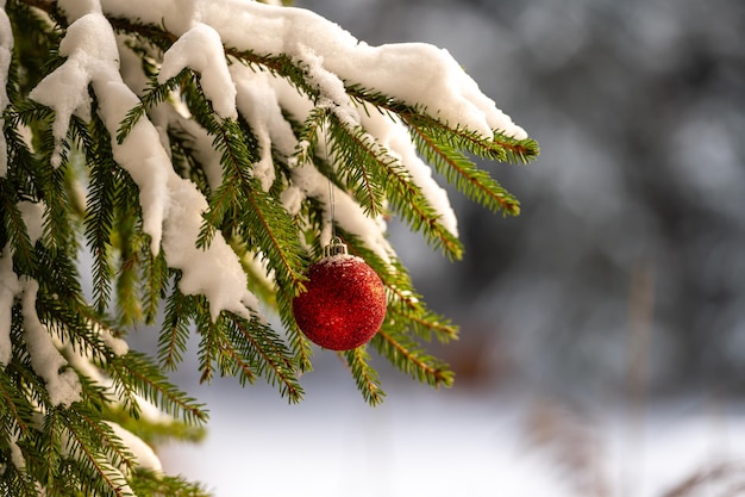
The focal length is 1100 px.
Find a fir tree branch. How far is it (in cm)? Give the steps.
Location: (465, 174)
Edge pixels: (412, 132), (518, 213)
Apparent span = √((518 − 412)² + (213 − 132)²) = 133 px
Actual span ≈ 8.8 cm
Distance = focal length × actual span ÷ apparent span = 1100 × 8.8 ÷ 133 = 72.8 cm
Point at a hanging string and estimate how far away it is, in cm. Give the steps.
Location: (335, 238)
Edge pixels: (324, 120), (335, 254)
Apparent span = √((335 − 324)² + (254 − 120)²) = 134 px
Actual span ≈ 8.7 cm
Distance = focal length × actual span ÷ apparent span = 1100 × 8.7 ÷ 134 = 71.4 cm
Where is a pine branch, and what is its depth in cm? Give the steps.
Location: (101, 212)
Edge pixels: (99, 119), (101, 310)
Apparent span = √((101 − 99)² + (310 − 119)²) = 191 px
Actual span ≈ 12.6 cm
Distance = focal length × actual span ÷ apparent span = 1100 × 12.6 ÷ 191 = 72.6 cm
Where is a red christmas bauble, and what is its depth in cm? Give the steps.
Location: (340, 303)
Edge pixels: (327, 347), (354, 256)
Apparent span = √((354 − 327)² + (347 − 256)²) = 95 px
Actual span ≈ 5.9 cm
Distance = focal length × actual span ÷ apparent span = 1100 × 5.9 ÷ 95 = 68.3 cm
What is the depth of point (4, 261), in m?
0.739
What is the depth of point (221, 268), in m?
0.703
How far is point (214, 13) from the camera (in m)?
0.745
